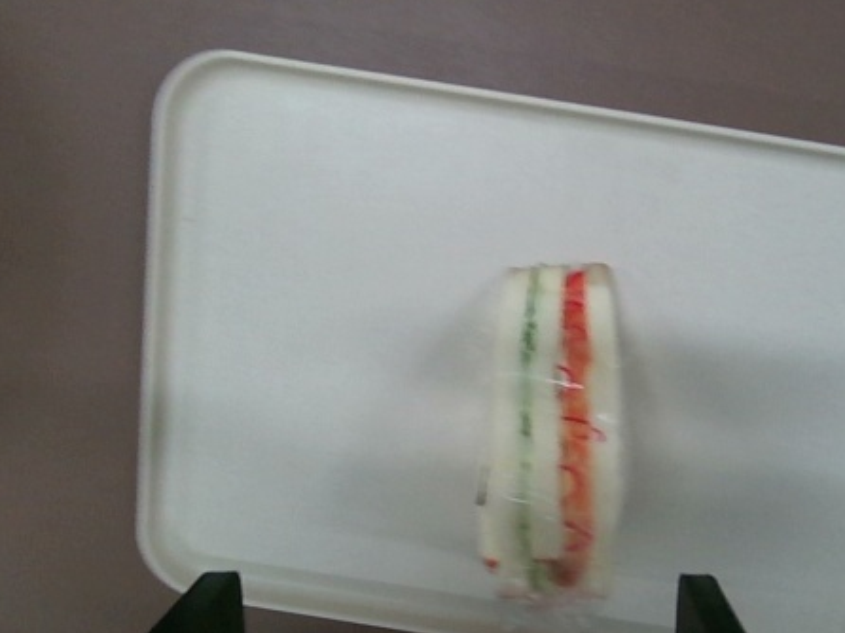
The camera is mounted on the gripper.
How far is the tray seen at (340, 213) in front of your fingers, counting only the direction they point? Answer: 7.6 inches
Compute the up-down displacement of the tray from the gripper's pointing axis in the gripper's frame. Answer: up by 3.3 inches
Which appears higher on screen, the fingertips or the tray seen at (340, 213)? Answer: the tray seen at (340, 213)
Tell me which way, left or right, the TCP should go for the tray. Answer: left
